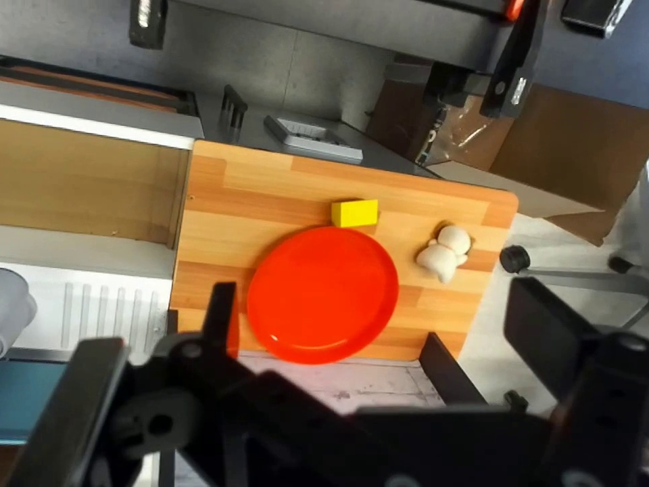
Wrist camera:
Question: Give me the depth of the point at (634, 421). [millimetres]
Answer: Roughly 89 millimetres.

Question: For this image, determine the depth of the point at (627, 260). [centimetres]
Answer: It's 143.3 centimetres away.

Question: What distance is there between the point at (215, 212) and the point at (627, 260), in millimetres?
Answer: I'd say 1313 millimetres.

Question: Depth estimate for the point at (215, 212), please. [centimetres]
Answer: Somewhere near 52.9 centimetres.

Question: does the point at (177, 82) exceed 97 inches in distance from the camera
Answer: No

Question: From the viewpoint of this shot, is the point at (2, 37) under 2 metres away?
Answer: Yes

